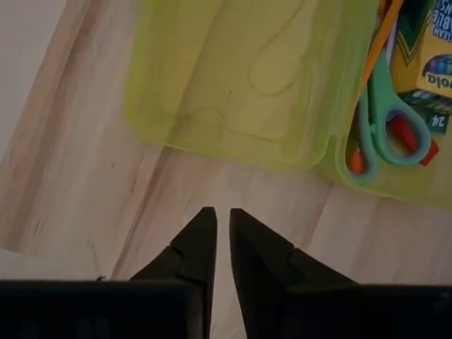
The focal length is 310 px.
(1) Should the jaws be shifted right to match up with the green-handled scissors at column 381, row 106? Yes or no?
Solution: yes
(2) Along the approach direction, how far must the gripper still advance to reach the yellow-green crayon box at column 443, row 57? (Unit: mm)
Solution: 145 mm
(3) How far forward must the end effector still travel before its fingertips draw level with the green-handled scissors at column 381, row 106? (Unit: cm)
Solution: 13.1 cm
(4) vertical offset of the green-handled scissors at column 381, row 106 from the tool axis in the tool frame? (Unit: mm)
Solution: up by 25 mm
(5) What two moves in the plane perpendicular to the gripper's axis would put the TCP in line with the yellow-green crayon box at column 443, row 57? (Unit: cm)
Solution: right by 17.1 cm, then up by 5.9 cm
